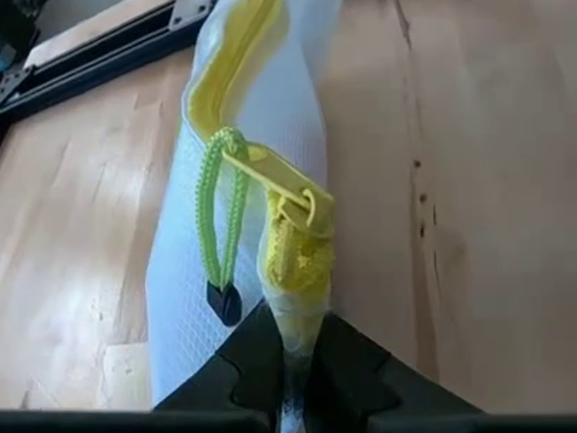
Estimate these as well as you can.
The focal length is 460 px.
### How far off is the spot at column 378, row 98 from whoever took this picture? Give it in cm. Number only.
33.9

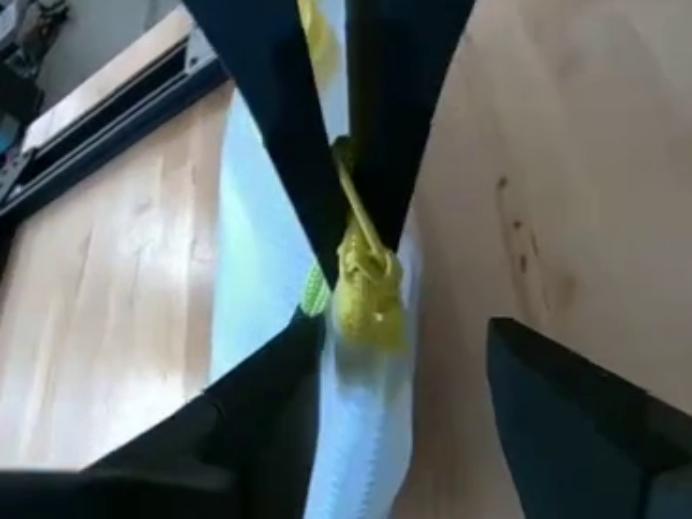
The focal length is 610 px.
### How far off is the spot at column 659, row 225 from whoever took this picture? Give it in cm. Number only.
24.5

